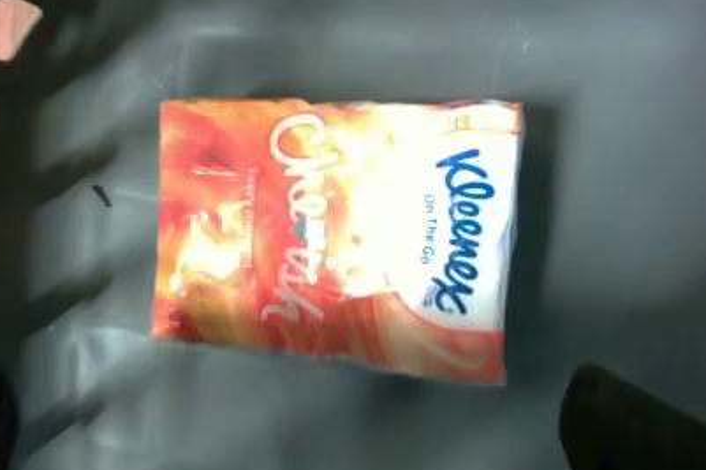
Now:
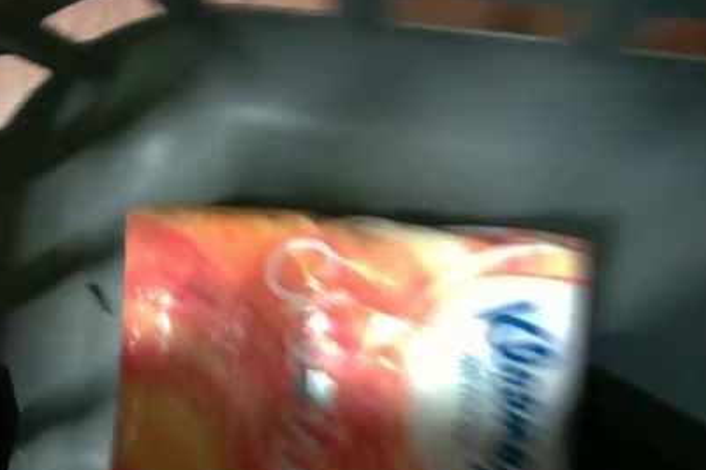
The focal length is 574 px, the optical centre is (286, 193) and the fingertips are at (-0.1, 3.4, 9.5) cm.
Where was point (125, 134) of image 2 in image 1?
[110, 59]
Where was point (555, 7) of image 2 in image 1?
out of view
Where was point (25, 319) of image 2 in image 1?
[44, 218]
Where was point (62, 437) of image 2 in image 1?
[81, 314]
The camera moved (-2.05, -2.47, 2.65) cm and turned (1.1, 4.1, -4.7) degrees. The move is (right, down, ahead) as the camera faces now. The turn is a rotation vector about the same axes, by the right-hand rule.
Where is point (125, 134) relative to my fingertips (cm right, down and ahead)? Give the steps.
Match in image 1: (110, 59)
Lens distortion: small
With the camera's turn undone = (110, 59) rotated by (-1.1, -4.1, 4.7) degrees = (76, 52)
Parallax in y = 52 − 134 = -82 px
Pixels from centre = 52 − 193 = -141 px
Depth = (focal length × move down − pixels from centre × move ahead) / parallax = (574 × (-2.47) − (-141) × 2.65) / (-82) = (-1417.78 − (-373.65)) / (-82) = -1044.13 / (-82) = 12.7 cm
Right of the camera = (x − centre x) × depth / focal length = (125 − 286) × 12.7 / 574 = -3.6 cm
Down from the camera = (y − centre y) × depth / focal length = (134 − 193) × 12.7 / 574 = -1.3 cm
From the fingertips = (right, down, depth) − fingertips = (-3.6, -1.3, 12.7) − (-0.1, 3.4, 9.5) = (-3.5, -4.7, 3.2) cm
Would closing now pinch that exact spot? no
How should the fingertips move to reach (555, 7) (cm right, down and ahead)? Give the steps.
Match in image 1: out of view, so can't triangulate
Estimated depth ≈ 9.0 cm
Right of the camera = (x − centre x) × depth / focal length = (555 − 286) × 9.0 / 574 = 4.2 cm
Down from the camera = (y − centre y) × depth / focal length = (7 − 193) × 9.0 / 574 = -2.9 cm
From the fingertips = (right, down, depth) − fingertips = (4.2, -2.9, 9.0) − (-0.1, 3.4, 9.5) = (4.3, -6.3, -0.5) cm
Would closing now pinch that exact spot? no
